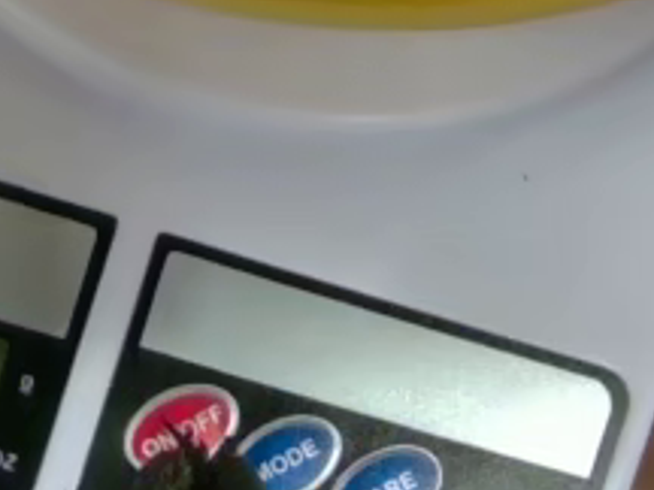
Q1. please estimate depth for the spot at pixel (x=504, y=443)
In millimetres, please.
A1. roughly 139 millimetres

Q2. What's the distance from my viewpoint to the spot at pixel (x=186, y=19) (millimetres)?
A2. roughly 111 millimetres

Q3. Estimate the distance between the camera and the spot at pixel (x=95, y=285). In millimetres, please.
A3. roughly 125 millimetres

Q4. Give me the range from the camera to the spot at pixel (x=252, y=397). In millimetres, please.
A4. roughly 132 millimetres

Q5. Estimate depth: the spot at pixel (x=325, y=74). In millimetres, please.
A5. roughly 116 millimetres

